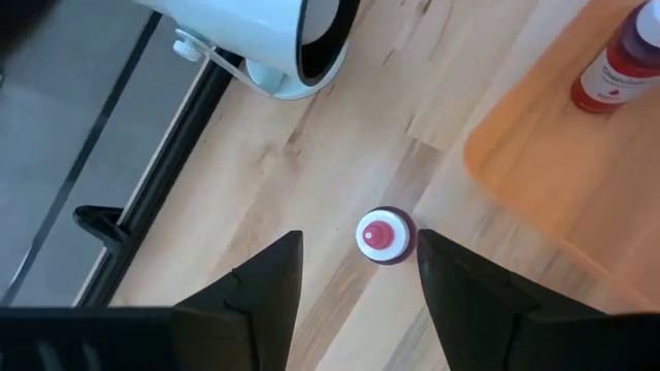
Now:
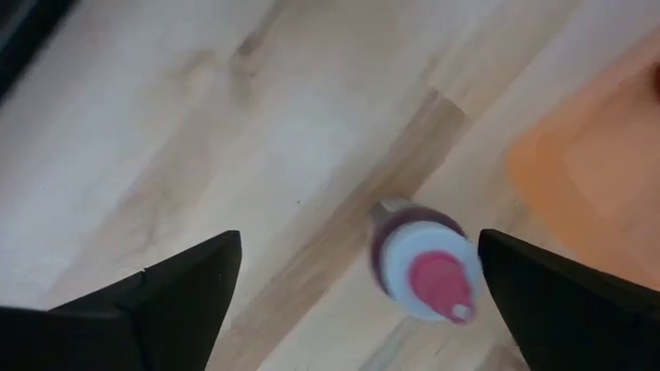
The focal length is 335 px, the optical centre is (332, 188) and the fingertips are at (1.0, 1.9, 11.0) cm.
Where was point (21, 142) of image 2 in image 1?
[173, 223]
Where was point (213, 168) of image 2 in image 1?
[281, 215]
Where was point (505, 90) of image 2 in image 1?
[463, 128]
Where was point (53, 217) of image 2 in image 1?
[192, 264]
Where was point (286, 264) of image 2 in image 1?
[333, 275]
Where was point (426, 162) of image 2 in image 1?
[416, 188]
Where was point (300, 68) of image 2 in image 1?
[326, 144]
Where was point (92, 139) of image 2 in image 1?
[210, 211]
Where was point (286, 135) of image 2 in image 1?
[322, 186]
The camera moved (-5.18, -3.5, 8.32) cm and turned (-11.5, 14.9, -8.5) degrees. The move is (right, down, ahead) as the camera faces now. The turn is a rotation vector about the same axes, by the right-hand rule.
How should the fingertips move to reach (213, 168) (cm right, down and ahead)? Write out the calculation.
Same point in image 1: (281, 215)
Lens distortion: small
Without the rotation = (281, 215) rotated by (11.5, -14.9, 8.5) degrees = (187, 131)
Parallax in y = 131 − 168 = -37 px
Pixels from centre = 131 − 188 = -57 px
Depth = (focal length × move down − pixels from centre × move ahead) ÷ parallax = (335 × (-3.5) − (-57) × 8.32) ÷ (-37) = (-1172.5 − (-474.24)) ÷ (-37) = -698.26 ÷ (-37) = 18.9 cm
Right of the camera = (x − centre x) × depth ÷ focal length = (213 − 332) × 18.9 ÷ 335 = -6.7 cm
Down from the camera = (y − centre y) × depth ÷ focal length = (168 − 188) × 18.9 ÷ 335 = -1.1 cm
From the fingertips = (right, down, depth) − fingertips = (-6.7, -1.1, 18.9) − (1.0, 1.9, 11.0) = (-7.7, -3.0, 7.9) cm
Would closing now pinch that exact spot? no
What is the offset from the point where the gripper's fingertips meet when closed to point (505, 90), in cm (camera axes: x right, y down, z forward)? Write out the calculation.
Same point in image 1: (463, 128)
Lens distortion: small
Without the rotation = (463, 128) rotated by (11.5, -14.9, 8.5) degrees = (386, 76)
Parallax in x = 386 − 505 = -119 px
Pixels from centre = 386 − 332 = 54 px
Depth = (focal length × move right − pixels from centre × move ahead) ÷ parallax = (335 × (-5.18) − 54 × 8.32) ÷ (-119) = (-1735.3 − 449.28) ÷ (-119) = -2184.58 ÷ (-119) = 18.4 cm
Right of the camera ≈ 9.6 cm
Down from the camera ≈ -5.5 cm
From the fingertips = (right, down, depth) − fingertips = (9.6, -5.5, 18.4) − (1.0, 1.9, 11.0) = (8.6, -7.4, 7.4) cm
Would closing now pinch that exact spot? no
